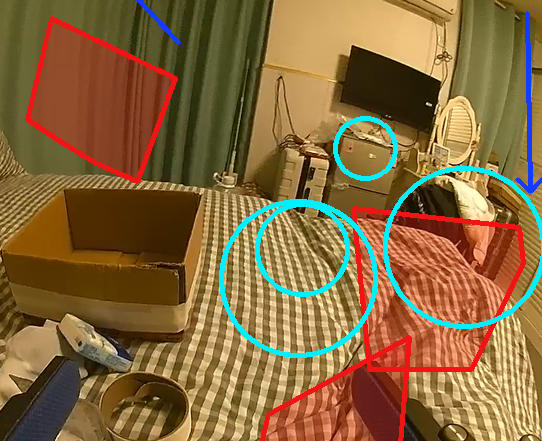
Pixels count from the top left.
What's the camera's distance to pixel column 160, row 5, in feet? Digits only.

6.3

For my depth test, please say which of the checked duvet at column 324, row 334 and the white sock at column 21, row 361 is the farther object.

checked duvet

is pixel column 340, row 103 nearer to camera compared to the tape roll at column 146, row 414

No.

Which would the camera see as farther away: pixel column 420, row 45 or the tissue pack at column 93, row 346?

pixel column 420, row 45

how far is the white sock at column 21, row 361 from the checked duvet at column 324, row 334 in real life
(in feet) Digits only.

1.2

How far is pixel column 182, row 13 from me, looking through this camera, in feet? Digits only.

6.5

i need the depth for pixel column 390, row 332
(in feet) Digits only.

1.4

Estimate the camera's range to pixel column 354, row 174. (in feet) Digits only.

6.5

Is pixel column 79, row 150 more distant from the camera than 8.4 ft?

No.

